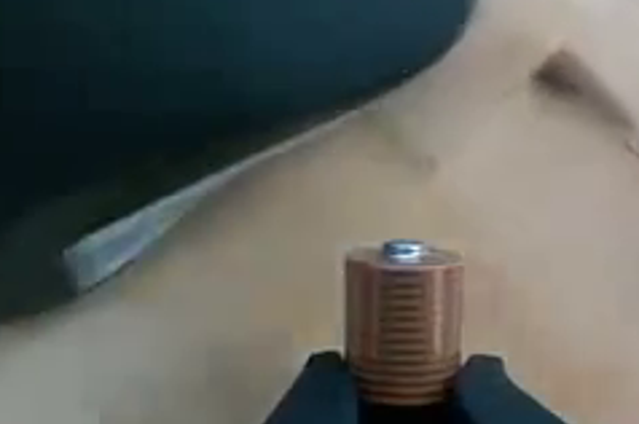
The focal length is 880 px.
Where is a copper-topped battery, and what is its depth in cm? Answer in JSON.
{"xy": [404, 275], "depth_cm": 9.5}
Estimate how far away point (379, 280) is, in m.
0.096
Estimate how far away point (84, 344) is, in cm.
12.5
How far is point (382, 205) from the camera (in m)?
0.131
